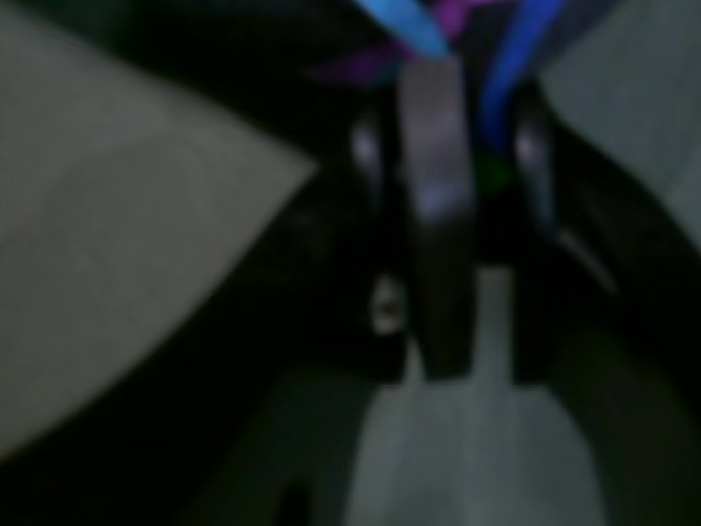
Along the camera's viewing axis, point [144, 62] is 0.155 m out.
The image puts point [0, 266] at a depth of 0.169 m.
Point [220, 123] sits 0.152 m from the camera.
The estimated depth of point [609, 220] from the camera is 0.076 m.
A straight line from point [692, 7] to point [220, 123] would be 0.091 m long.
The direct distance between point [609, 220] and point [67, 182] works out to 0.120 m.
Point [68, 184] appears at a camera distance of 0.163 m.
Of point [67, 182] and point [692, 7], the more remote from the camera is point [67, 182].
